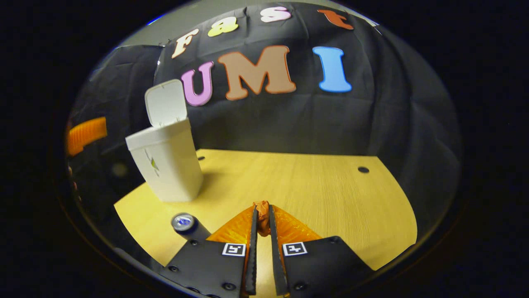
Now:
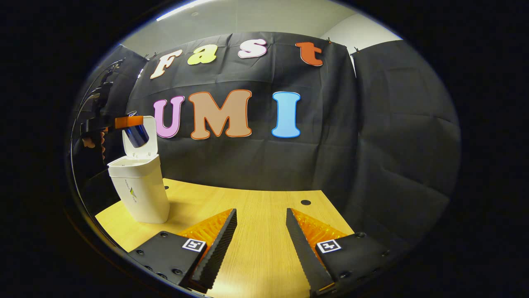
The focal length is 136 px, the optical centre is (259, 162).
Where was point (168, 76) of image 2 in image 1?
[191, 50]
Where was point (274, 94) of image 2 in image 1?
[314, 49]
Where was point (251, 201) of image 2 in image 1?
[300, 168]
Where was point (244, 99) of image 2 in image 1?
[281, 54]
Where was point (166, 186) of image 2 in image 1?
[200, 157]
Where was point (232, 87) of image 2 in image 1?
[265, 45]
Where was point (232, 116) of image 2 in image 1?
[271, 71]
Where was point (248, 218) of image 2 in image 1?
[297, 189]
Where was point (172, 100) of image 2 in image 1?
[200, 68]
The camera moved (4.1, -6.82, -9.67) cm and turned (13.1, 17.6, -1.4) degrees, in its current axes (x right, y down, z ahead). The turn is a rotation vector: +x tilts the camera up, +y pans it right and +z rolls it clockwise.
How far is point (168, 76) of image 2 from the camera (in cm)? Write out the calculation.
In image 1: (191, 50)
Lens distortion: too large to triangulate
Depth by eye ≈ 57.9 cm
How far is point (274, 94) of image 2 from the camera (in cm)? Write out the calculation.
In image 1: (314, 49)
Lens distortion: too large to triangulate
Depth by eye ≈ 64.8 cm
